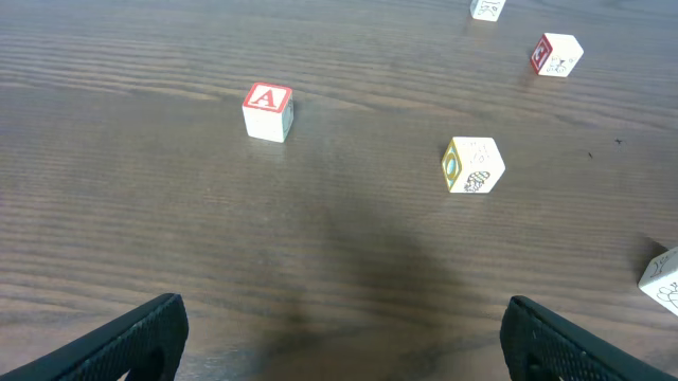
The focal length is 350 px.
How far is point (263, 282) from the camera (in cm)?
20.5
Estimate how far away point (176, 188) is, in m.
0.239
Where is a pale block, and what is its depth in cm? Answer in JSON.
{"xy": [474, 167], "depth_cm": 23.0}
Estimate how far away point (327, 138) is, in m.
0.278
